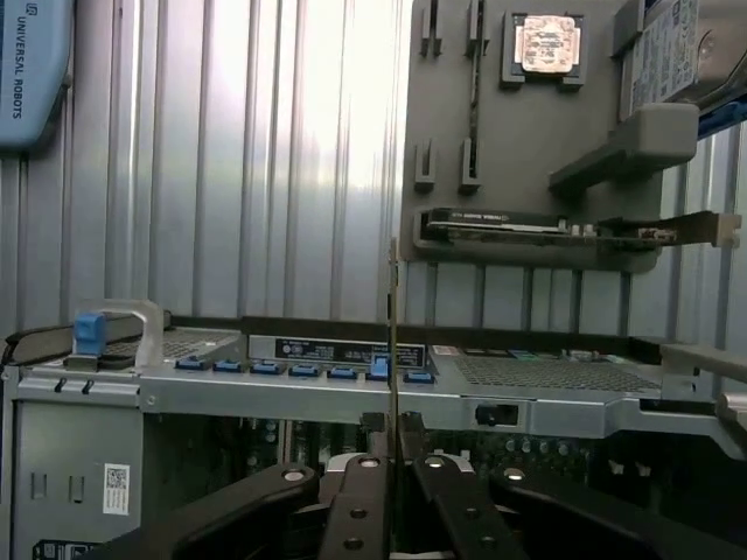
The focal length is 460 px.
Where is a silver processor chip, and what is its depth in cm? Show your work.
Location: (549, 40)
Edge pixels: (516, 44), (579, 44)
Size in the image = 579 − 516 = 63 px
Physical size ≈ 4.9 cm
Depth = focal length × physical size ÷ size in the image = 460 × 4.9 ÷ 63 = 35.8 cm
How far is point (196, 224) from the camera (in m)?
0.391
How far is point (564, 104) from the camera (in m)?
0.365
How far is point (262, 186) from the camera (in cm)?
38.8
